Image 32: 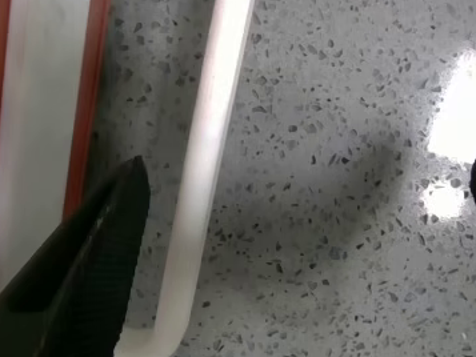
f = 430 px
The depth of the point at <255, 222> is 16.9 cm.
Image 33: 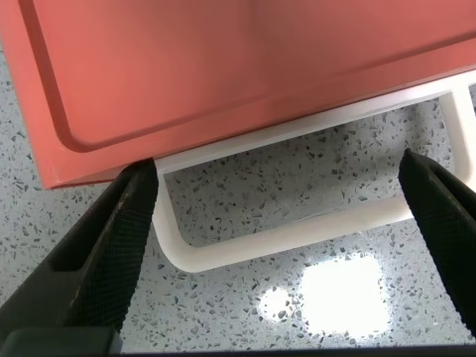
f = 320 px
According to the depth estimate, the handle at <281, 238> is 14.2 cm from the camera.
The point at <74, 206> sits 20.0 cm from the camera.
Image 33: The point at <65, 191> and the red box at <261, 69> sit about 15.4 cm from each other.
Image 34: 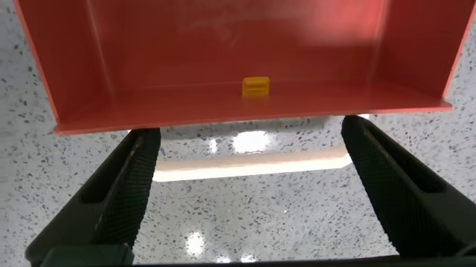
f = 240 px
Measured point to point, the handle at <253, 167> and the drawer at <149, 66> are 11.4 cm apart.
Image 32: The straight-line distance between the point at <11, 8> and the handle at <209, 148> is 5.7 cm.
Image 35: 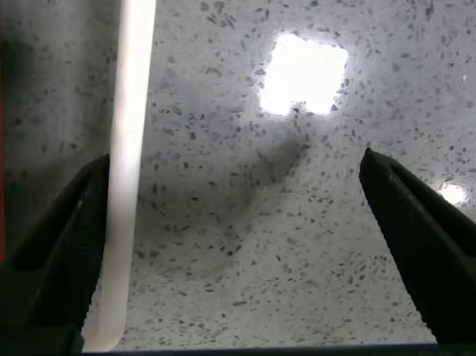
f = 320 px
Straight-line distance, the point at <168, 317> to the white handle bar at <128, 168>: 10.2 cm.
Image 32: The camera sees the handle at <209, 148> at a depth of 12.2 cm.
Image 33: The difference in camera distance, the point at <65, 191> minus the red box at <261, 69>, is 9.5 cm.
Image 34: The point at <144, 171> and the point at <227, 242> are 17.7 cm apart.
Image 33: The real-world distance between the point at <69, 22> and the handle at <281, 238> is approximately 11.6 cm.
